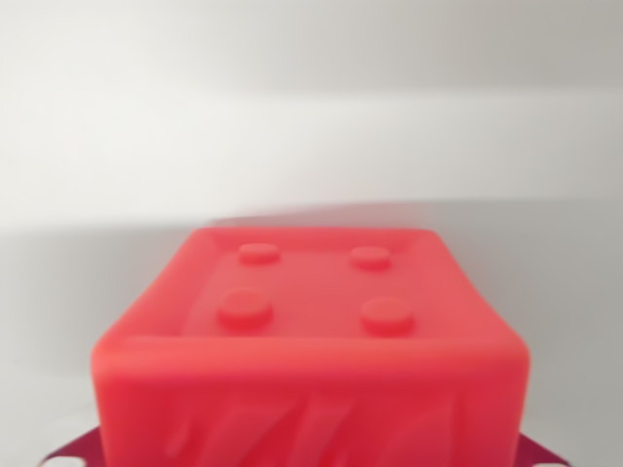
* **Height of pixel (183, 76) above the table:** 0.0 centimetres.
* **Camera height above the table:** 10.7 centimetres.
